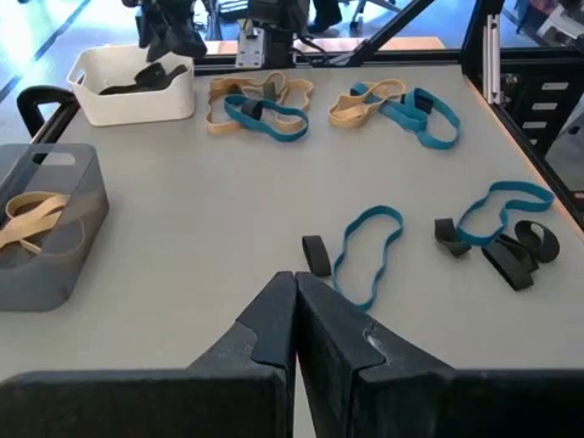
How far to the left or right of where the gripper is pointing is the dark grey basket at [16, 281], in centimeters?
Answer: left 23.4 centimeters
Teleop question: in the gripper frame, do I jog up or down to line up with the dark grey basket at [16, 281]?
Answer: down
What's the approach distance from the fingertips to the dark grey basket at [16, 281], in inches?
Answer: roughly 8.9 inches
